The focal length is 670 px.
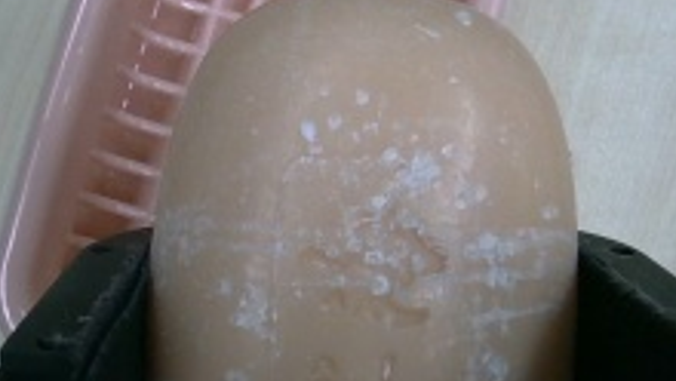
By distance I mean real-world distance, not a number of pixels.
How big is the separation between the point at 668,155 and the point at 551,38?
0.041 m

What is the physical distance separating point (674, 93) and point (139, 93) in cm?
13.1

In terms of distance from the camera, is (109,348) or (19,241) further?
(19,241)

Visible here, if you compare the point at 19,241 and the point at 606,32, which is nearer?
the point at 19,241

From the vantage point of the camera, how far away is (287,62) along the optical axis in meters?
0.078

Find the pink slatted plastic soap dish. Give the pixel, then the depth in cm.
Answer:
[87,96], 13.9 cm

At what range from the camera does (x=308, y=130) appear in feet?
0.247

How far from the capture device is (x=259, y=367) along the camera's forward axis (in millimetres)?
73

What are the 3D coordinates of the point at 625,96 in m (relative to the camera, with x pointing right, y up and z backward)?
(0.071, 0.023, -0.173)

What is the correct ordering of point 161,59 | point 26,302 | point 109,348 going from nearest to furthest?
1. point 109,348
2. point 26,302
3. point 161,59

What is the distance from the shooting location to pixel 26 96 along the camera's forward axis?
165 millimetres

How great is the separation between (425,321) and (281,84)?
0.031 m

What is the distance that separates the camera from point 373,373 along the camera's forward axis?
0.072 m

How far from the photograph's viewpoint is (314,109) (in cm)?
7.6

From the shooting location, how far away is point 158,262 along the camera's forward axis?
81mm

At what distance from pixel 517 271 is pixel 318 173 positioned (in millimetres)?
26

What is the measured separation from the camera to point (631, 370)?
78mm

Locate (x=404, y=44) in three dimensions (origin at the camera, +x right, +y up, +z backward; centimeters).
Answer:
(0.8, 1.7, -8.0)
